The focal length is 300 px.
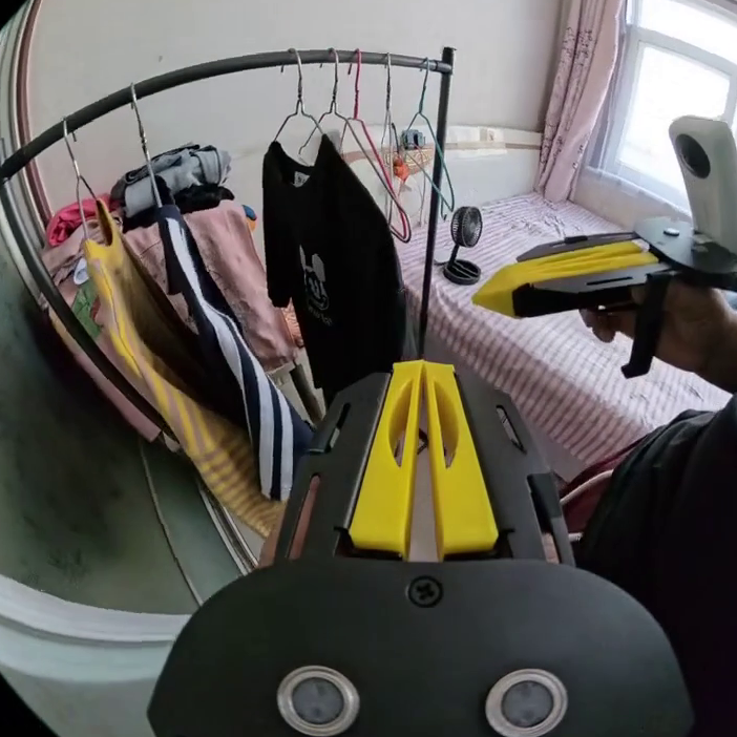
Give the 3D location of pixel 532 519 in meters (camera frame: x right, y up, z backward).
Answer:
(0.038, -0.037, -0.058)

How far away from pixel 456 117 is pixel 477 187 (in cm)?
46.1

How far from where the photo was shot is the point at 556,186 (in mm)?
1687

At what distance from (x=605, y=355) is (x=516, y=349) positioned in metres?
0.35

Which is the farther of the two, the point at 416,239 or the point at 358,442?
the point at 416,239

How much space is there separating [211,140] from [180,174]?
0.22 metres

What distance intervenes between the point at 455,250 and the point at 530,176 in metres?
1.47

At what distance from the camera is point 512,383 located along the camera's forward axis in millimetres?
895

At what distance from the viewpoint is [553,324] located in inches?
36.42

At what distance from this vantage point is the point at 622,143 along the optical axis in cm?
126.3

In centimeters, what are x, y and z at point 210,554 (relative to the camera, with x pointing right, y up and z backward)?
(-64.8, -72.0, -95.1)

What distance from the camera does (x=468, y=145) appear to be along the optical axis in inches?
49.53

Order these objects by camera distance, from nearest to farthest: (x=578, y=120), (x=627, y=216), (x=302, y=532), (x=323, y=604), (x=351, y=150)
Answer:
1. (x=323, y=604)
2. (x=302, y=532)
3. (x=351, y=150)
4. (x=578, y=120)
5. (x=627, y=216)

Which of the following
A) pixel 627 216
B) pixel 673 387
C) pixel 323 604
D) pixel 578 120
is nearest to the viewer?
pixel 323 604

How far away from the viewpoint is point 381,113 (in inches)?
37.18

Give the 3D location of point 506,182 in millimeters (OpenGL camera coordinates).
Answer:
(888, 1265, -1602)

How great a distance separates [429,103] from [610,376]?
4.561 feet

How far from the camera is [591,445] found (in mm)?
741

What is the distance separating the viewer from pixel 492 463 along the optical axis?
7.3 centimetres

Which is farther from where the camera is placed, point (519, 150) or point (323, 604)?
point (519, 150)

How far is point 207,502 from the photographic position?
4.130 feet

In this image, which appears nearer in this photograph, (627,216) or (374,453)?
(374,453)

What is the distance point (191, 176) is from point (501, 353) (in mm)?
1062
